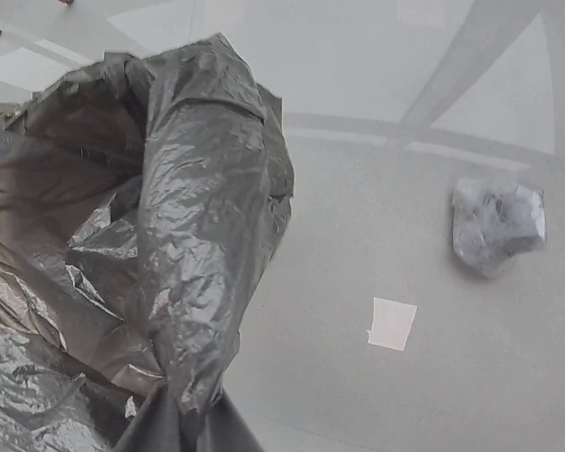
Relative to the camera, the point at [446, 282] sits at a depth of 338 mm.
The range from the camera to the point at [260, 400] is 387 mm.
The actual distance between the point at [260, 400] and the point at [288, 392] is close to 46 mm.
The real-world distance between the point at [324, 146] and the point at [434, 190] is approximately 137 mm.
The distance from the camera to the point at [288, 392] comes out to 379 mm.
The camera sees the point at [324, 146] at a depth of 355 mm.
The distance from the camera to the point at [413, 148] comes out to 336 mm.
